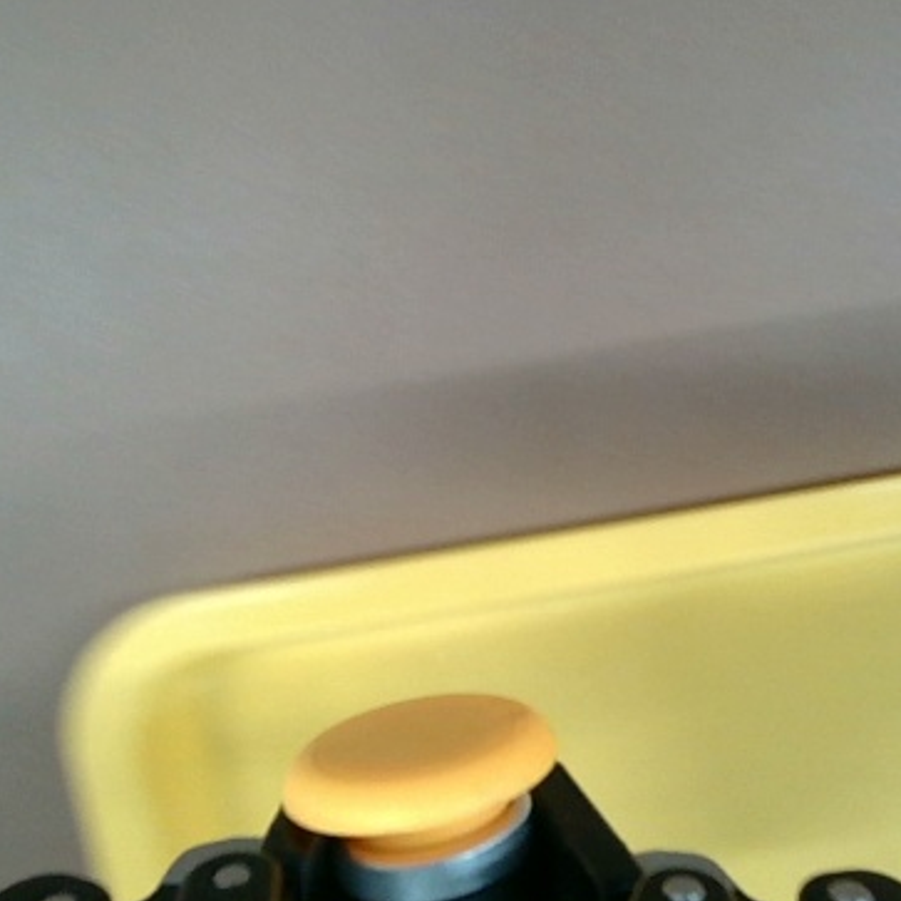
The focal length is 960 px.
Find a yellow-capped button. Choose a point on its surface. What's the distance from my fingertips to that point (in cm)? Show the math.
Where the fingertips would meet: pixel (451, 807), depth ≈ 16.4 cm
Yellow-capped button: pixel (423, 773), depth ≈ 12.8 cm
Ahead = object depth - fingertip depth = 12.8 - 16.4 = -3.6 cm
Right of the fingertips ≈ -0.1 cm
Down from the fingertips ≈ -1.8 cm
Total distance = sqrt(ahead^2 + right^2 + down^2) = sqrt((-3.6)^2 + (-0.1)^2 + (-1.8)^2) = 4.0 cm
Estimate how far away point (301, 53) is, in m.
0.24
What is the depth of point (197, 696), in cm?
24.9
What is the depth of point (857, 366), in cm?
26.1
